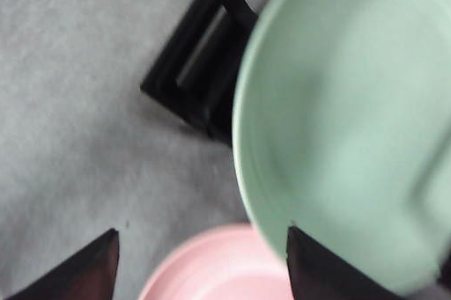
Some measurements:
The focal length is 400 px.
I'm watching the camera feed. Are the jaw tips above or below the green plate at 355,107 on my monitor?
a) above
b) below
b) below
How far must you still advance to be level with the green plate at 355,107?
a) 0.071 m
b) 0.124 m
b) 0.124 m
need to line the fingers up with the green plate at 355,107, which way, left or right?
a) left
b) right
b) right
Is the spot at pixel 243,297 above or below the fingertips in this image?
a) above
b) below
b) below
